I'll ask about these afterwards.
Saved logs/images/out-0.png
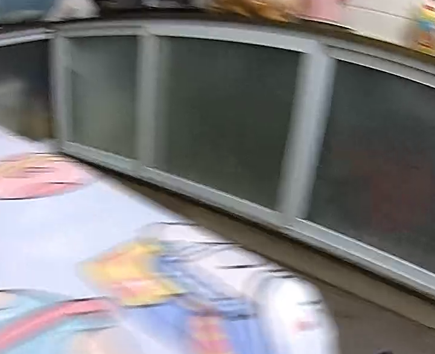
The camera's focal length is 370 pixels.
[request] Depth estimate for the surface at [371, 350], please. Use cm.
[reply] 86.2 centimetres
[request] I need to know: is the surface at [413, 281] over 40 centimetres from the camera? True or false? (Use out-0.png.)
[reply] True
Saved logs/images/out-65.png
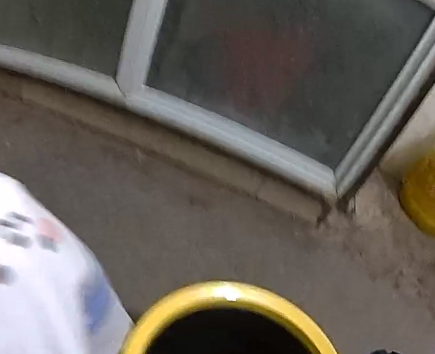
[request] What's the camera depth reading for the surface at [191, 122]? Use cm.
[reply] 91.6 centimetres
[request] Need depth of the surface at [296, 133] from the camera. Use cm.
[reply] 89.8 centimetres
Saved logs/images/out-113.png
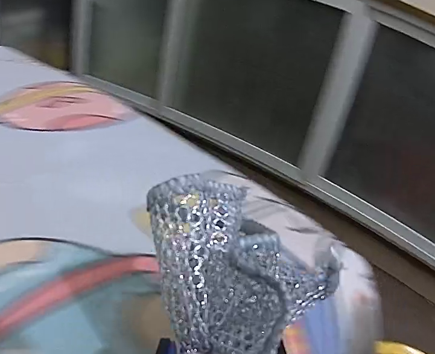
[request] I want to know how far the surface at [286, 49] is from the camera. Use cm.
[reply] 100.4 centimetres
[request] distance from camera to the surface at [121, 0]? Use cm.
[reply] 130.7 centimetres
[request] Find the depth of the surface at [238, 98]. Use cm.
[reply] 116.6 centimetres
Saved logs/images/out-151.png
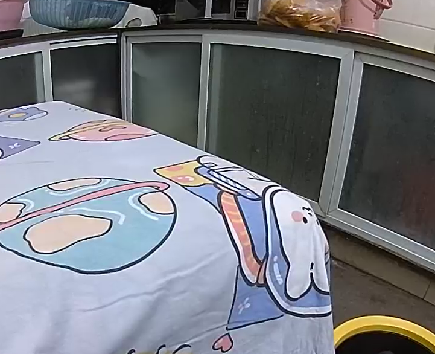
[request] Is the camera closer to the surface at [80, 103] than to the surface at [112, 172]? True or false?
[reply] False
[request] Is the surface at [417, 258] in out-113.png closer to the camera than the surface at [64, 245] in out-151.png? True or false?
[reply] False
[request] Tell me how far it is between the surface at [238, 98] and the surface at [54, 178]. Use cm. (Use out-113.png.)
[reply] 95.7 centimetres
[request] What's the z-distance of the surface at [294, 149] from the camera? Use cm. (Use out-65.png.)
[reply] 92.2 centimetres
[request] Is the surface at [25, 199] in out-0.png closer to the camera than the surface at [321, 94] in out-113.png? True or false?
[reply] True
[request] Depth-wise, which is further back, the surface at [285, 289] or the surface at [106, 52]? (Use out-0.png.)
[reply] The surface at [106, 52]
